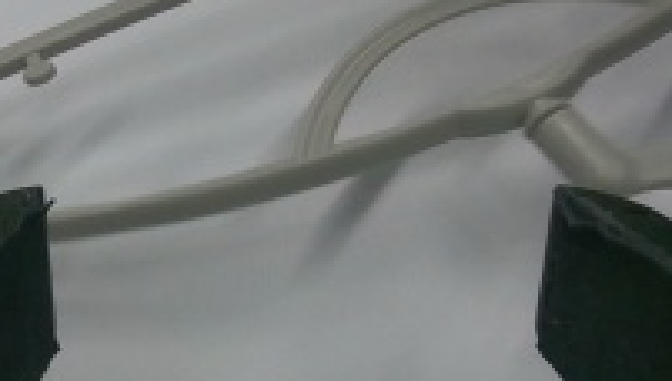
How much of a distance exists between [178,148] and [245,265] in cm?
5.5

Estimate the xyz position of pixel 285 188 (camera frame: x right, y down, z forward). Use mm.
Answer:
(-15, 0, 206)

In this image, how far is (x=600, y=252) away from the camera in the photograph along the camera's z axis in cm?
9.2

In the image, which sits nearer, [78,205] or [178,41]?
[78,205]

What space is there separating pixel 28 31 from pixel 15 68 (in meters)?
0.034

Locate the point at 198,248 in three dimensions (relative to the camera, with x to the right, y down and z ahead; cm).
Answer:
(-4.0, 1.7, 20.9)

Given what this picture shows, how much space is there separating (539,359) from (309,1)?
16.9cm

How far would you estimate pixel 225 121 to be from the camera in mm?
246

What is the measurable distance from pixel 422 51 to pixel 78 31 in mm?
129

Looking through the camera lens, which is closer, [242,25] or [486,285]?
[486,285]

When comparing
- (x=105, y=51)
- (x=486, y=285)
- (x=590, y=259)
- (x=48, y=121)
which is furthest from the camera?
(x=105, y=51)

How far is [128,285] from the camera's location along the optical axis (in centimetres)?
20.1

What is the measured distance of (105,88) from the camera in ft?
0.850

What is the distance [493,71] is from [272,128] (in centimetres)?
8.0

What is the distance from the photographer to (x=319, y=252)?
20.8 centimetres

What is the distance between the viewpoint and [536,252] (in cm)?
20.8

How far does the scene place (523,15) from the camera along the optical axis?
0.282 metres

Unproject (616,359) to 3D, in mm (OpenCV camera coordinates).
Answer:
(32, 20, 90)

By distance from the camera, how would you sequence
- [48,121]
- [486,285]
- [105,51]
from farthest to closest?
[105,51] > [48,121] > [486,285]

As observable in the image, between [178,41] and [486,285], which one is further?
[178,41]

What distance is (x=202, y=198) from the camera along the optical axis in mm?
202

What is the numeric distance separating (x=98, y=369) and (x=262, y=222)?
0.207ft

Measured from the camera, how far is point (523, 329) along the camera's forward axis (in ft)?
0.628
